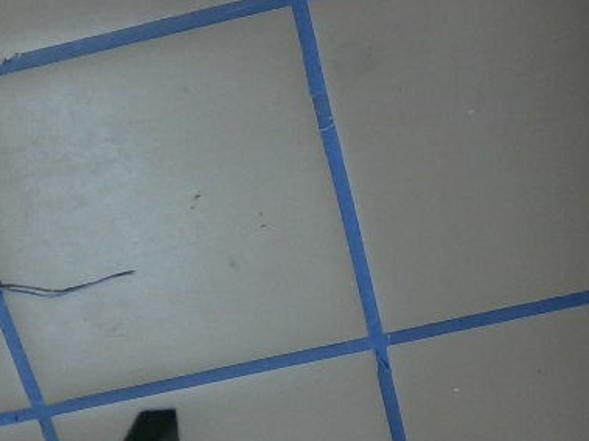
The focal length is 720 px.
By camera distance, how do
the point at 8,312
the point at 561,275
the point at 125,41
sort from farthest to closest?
the point at 8,312 > the point at 561,275 > the point at 125,41

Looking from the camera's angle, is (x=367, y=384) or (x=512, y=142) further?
(x=367, y=384)

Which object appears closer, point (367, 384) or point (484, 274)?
point (484, 274)

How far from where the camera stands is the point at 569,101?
0.44m

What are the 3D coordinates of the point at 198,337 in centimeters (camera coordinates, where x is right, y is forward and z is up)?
(-6.7, 51.8, -8.1)

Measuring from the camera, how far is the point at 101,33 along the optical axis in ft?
1.47

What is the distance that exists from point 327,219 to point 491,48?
0.502 ft

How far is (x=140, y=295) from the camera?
20.03 inches

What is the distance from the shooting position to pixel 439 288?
19.48 inches

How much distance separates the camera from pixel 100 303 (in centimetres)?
51.3

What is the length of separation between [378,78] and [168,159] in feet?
0.48

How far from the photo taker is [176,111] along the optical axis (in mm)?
462

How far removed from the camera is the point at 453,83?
0.45m

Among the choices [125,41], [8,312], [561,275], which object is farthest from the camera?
[8,312]

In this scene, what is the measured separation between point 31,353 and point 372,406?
0.798 ft

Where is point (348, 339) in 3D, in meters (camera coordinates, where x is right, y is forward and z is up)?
(0.038, 0.512, -0.083)

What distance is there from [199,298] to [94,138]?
0.423 ft

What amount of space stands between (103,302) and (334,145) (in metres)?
0.19

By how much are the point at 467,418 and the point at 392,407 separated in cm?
5.5

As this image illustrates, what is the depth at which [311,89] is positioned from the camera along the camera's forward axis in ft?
1.48

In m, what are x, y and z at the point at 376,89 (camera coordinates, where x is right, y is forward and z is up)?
(0.052, 0.449, 0.083)

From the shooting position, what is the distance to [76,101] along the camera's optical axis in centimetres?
46.3

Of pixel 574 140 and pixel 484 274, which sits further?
pixel 484 274
